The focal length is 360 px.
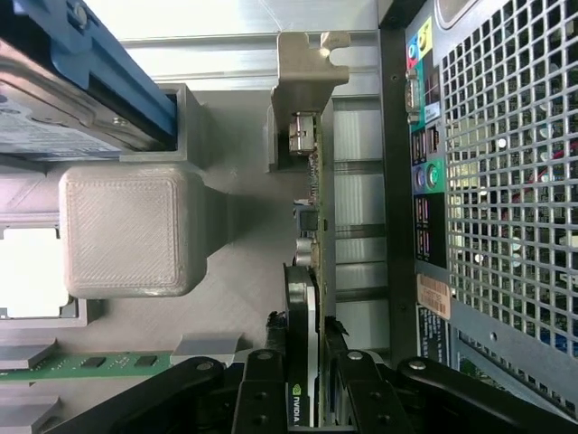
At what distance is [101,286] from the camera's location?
0.073 metres

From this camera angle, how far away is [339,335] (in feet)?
0.439

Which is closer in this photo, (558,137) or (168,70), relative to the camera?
(558,137)

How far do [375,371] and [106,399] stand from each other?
7.49 inches

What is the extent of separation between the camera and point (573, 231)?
97mm

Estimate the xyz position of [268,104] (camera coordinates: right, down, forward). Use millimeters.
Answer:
(-12, -69, 211)

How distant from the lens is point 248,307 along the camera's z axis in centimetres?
21.4

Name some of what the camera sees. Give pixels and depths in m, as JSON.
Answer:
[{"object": "grey holder tray", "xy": [245, 298], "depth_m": 0.214}, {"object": "gpu", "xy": [312, 209], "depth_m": 0.152}]

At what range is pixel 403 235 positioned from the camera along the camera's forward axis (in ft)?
0.672

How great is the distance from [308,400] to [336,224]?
0.109 m

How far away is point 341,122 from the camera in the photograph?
8.59 inches

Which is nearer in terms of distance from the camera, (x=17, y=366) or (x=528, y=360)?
(x=528, y=360)

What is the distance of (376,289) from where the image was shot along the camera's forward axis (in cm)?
22.1

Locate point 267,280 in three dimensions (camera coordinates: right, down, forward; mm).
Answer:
(-12, 36, 214)

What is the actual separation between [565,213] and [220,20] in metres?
0.204

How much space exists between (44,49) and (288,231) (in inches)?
5.99

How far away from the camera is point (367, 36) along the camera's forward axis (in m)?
0.215

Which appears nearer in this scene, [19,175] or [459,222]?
[459,222]
